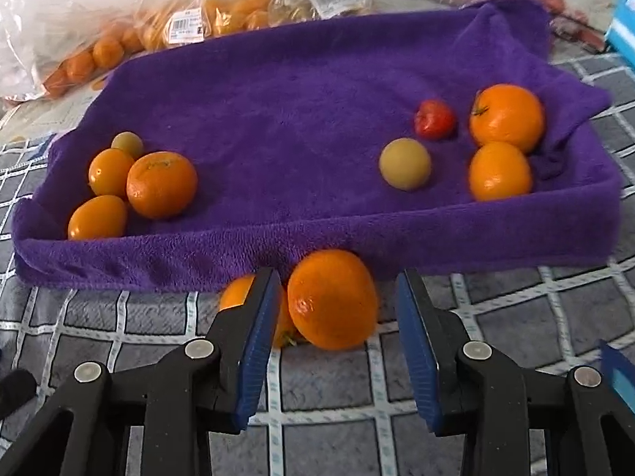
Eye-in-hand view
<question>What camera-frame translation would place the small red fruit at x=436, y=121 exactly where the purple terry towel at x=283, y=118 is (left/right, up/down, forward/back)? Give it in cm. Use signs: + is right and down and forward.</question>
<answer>(-9.3, -0.9, 4.2)</answer>
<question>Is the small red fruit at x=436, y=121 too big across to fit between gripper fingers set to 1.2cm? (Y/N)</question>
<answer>Y</answer>
